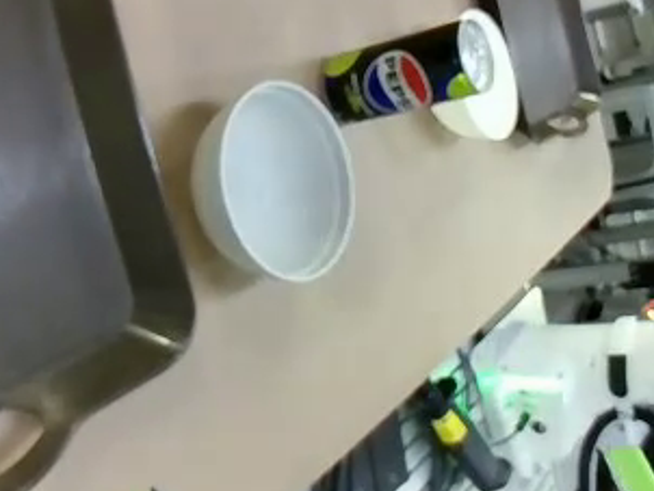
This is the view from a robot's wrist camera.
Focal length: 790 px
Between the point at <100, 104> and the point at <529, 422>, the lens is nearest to the point at <100, 104>.
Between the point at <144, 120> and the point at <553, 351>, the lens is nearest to the point at <144, 120>.
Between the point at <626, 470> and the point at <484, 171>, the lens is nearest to the point at <626, 470>.
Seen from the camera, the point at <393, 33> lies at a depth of 24.0 inches.
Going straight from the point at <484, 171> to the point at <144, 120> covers 15.6 inches.
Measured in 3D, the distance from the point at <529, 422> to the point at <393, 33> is 22.2 inches.
